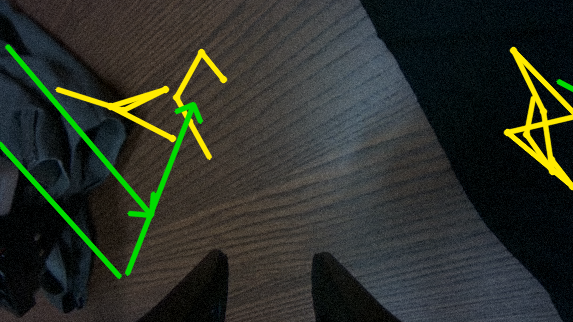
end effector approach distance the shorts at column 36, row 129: 155 millimeters
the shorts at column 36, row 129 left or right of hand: Left
